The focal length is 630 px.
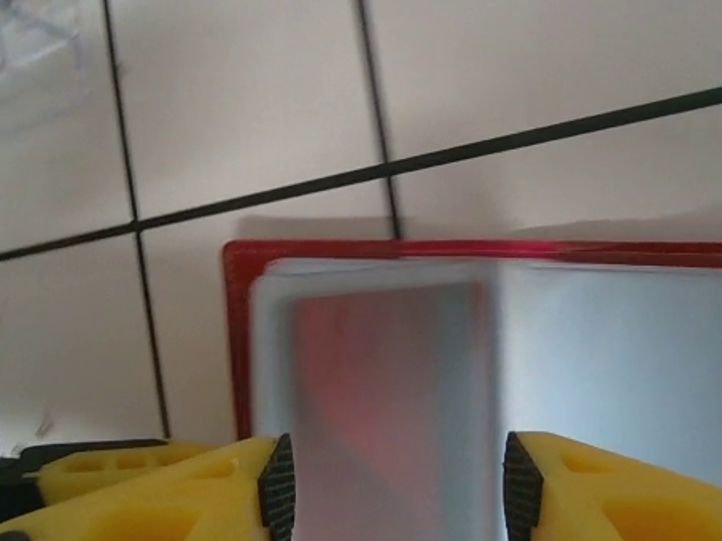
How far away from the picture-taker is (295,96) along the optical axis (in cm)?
19.0

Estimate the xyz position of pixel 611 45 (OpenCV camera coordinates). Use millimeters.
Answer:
(61, -55, 147)

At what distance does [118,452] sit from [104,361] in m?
0.062

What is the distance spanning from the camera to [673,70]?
0.141 metres

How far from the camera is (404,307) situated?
0.175 metres

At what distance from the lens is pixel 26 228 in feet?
0.828

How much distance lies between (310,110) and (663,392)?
0.123 m

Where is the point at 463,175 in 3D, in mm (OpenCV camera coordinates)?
(28, -25, 167)

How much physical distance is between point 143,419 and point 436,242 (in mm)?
129

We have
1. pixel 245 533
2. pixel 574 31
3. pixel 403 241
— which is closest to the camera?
pixel 245 533

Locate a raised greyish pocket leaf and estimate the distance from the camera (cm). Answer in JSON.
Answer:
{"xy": [385, 404], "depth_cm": 18.0}

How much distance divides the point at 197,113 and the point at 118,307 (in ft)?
0.254

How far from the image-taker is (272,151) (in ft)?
0.640

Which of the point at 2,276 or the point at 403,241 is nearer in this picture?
the point at 403,241

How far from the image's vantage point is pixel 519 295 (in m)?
0.163

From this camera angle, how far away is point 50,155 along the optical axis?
243 mm

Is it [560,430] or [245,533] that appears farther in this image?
[560,430]

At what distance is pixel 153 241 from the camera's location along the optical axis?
221 mm
